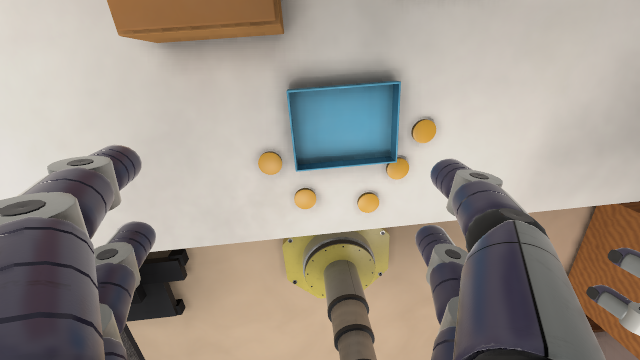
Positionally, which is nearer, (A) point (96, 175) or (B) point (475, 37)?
(A) point (96, 175)

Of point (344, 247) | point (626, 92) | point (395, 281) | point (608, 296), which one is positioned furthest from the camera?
point (395, 281)

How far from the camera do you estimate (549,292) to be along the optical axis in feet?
0.222

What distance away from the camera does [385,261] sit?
141.6 cm

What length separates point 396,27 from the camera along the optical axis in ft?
1.175

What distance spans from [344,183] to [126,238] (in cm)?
32.2

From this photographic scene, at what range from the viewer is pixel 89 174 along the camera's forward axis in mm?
126

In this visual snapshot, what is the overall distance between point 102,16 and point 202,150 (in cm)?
20.1

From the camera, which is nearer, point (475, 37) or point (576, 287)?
point (475, 37)

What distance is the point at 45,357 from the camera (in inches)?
1.92

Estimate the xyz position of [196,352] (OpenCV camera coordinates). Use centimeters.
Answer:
(-78.7, 109.9, 165.1)

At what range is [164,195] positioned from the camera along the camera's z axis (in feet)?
1.408

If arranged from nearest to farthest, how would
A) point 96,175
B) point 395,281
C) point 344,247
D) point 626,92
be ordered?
point 96,175 < point 626,92 < point 344,247 < point 395,281

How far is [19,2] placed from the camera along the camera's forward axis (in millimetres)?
317

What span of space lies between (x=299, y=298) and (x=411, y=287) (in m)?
0.679

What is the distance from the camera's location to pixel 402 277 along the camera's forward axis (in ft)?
5.030

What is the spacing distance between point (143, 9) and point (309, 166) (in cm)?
26.6

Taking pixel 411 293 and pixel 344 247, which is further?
pixel 411 293

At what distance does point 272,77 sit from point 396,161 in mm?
225

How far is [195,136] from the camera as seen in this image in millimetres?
395

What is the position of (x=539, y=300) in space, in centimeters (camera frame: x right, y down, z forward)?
(5.5, 3.0, 6.5)

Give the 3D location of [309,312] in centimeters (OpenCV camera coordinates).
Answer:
(-6.4, 81.2, 158.8)

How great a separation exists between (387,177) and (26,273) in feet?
1.406
